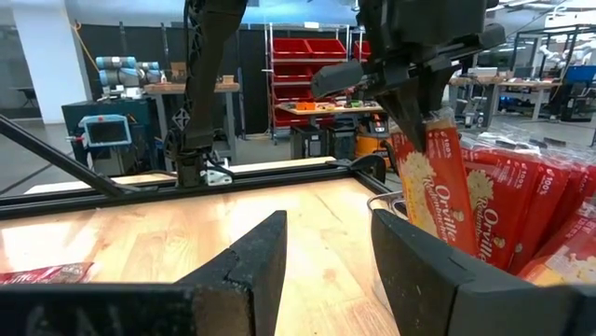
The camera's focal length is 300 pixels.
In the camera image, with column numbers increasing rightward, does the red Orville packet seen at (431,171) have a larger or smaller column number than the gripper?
larger

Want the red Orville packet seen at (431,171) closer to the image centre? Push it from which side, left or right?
right

